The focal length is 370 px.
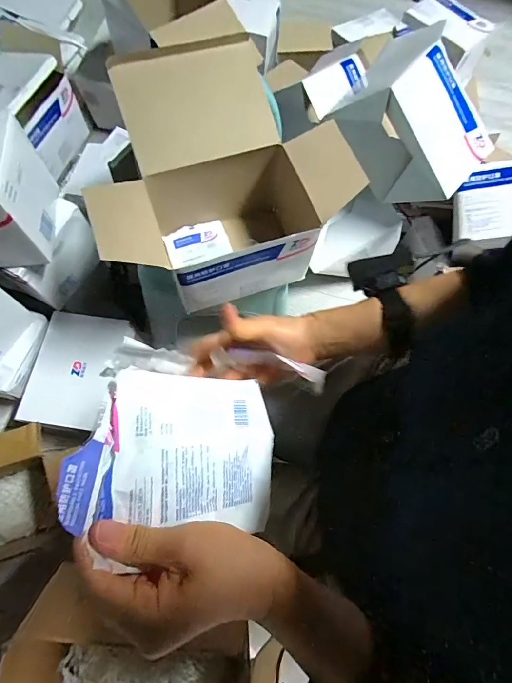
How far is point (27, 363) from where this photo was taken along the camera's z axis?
84.3 cm

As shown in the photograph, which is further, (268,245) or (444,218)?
(444,218)

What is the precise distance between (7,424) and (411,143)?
3.812 feet

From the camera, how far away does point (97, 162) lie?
97.7cm

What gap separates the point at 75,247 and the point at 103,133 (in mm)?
625

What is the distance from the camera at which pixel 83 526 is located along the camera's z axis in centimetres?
22.7

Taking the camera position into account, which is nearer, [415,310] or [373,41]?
[415,310]

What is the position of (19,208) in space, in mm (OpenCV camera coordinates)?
(-389, -220, 610)

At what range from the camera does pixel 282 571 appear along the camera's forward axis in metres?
0.25

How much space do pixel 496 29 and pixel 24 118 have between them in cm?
152.9

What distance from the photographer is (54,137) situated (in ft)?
3.09

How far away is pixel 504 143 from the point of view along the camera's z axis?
4.323ft

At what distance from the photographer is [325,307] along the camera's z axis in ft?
3.66

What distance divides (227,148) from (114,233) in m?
0.32

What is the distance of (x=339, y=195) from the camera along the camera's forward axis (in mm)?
608

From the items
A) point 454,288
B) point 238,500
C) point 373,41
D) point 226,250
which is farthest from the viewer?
point 373,41

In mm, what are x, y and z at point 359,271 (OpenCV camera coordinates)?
(289, -196, 1038)

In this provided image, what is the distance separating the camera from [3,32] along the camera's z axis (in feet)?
2.85

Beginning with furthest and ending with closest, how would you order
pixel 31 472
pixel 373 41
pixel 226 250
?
pixel 373 41 → pixel 31 472 → pixel 226 250

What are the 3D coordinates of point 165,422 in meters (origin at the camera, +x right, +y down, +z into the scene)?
(-0.067, 0.060, 0.276)

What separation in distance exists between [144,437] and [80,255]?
2.114 ft

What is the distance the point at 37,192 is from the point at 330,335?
60.9 centimetres
